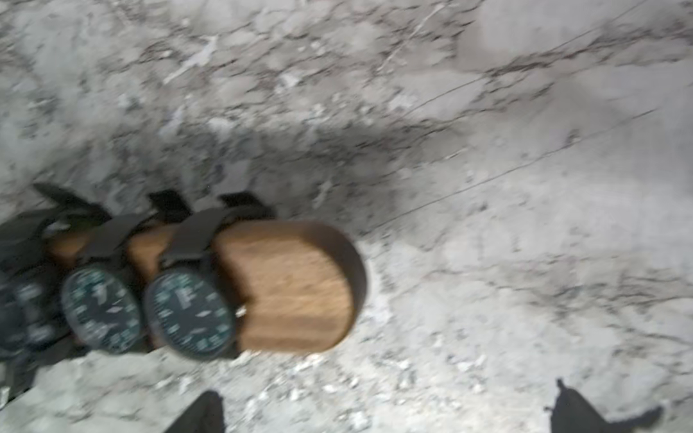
1. Which is closer to where the photo was taken from, the surface at (316, 410) or the watches near (100, 310)?
watches near (100, 310)
2. The surface at (88, 426) or the stand near (295, 294), farther from camera?
surface at (88, 426)
3. depth from camera for the surface at (98, 416)
(Unit: millimetres) Just the number.
326
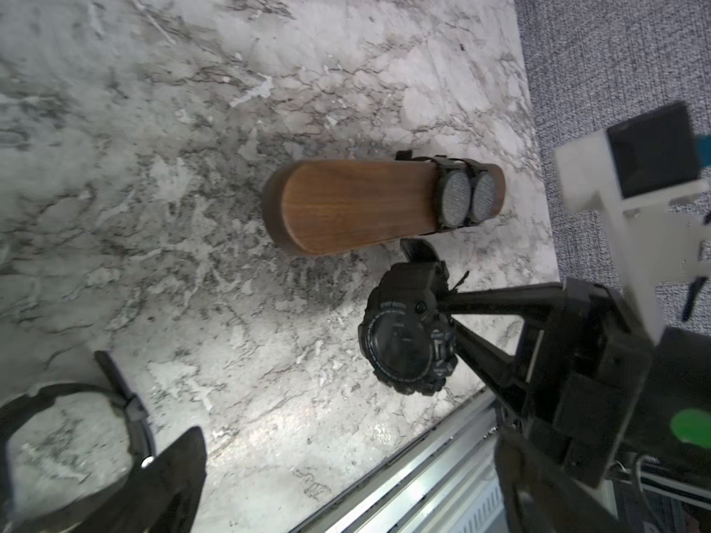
4. Which is closer to where the photo was taken from, the black watch near (406, 336) or the surface at (416, 91)?
black watch near (406, 336)
5. The surface at (461, 507) or the stand near (352, 208), farther from camera?
surface at (461, 507)
6. depth from camera for the surface at (506, 272)
(Unit: millimetres) Just the number.
462
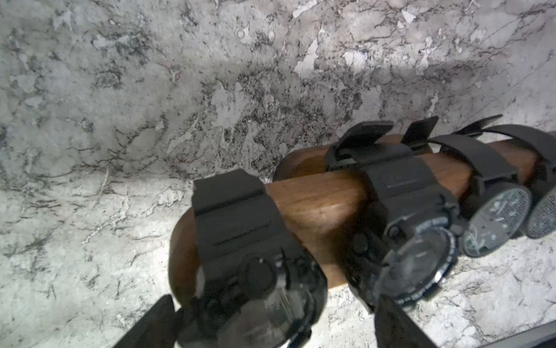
7. Which is closer to where the photo was taken from, the stand near (317, 200) or the watch near (253, 297)?
watch
8. The surface at (184, 302) or the surface at (134, 14), farther from camera?
surface at (134, 14)
9. depth from camera for the surface at (476, 48)
(Unit: millimetres) Just the number.
217
